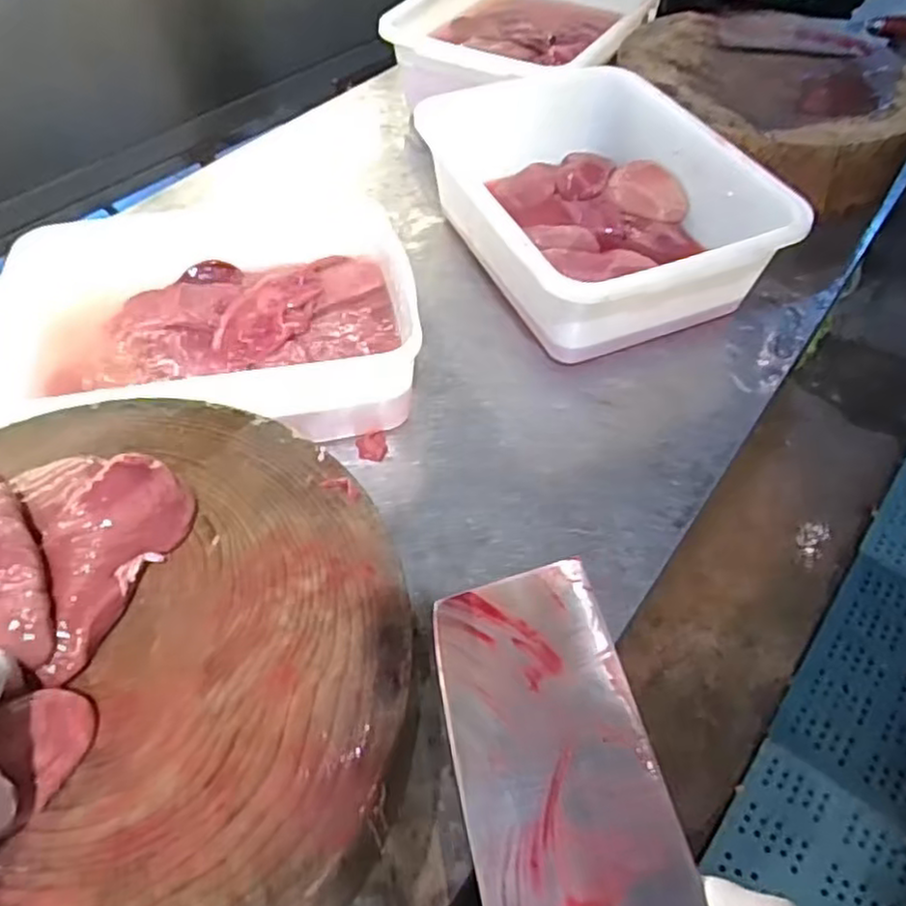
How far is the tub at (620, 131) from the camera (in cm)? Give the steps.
Opposite edges: (490, 280), (784, 183)
Physical size ≈ 33.8 cm
Size in pixels = sqrt((784 - 490)^2 + (280 - 183)^2) = 310 px
Focal length ≈ 700 px
Depth = focal length * physical size / size in pixels = 700 * 33.8 / 310 = 76.3 cm
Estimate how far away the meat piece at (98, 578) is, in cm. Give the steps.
Opposite edges: (64, 458), (64, 685)
Physical size ≈ 14.5 cm
Size in pixels = 685 - 458 = 227 px
Depth = focal length * physical size / size in pixels = 700 * 14.5 / 227 = 44.7 cm
